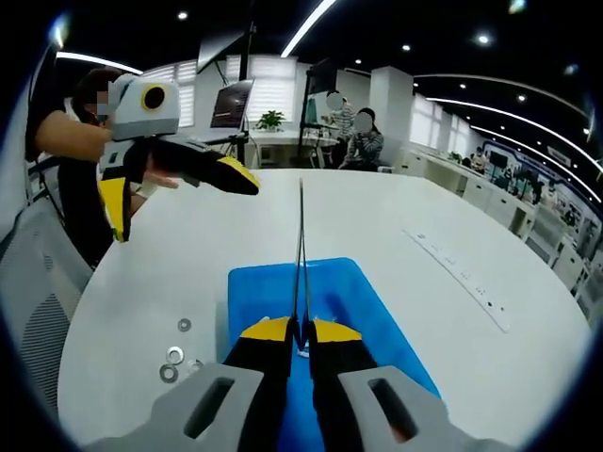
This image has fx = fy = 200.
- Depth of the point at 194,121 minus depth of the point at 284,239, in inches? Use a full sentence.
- The distance from the camera to the point at 194,121 exceeds that to the point at 284,239 by 118.3 inches.
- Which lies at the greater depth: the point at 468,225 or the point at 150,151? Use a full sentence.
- Between the point at 468,225 and the point at 150,151, the more distant from the lens is the point at 468,225.
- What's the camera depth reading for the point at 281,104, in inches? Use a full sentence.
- From the viewpoint of this photo, the point at 281,104 is 143.7 inches away.
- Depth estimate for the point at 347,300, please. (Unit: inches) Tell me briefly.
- The point at 347,300 sits 7.6 inches from the camera.
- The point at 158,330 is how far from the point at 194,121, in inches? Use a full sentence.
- Between the point at 194,121 and the point at 158,330, the distance is 178.3 inches.
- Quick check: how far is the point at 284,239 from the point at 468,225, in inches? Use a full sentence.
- The real-world distance between the point at 284,239 and the point at 468,225 is approximately 21.3 inches.
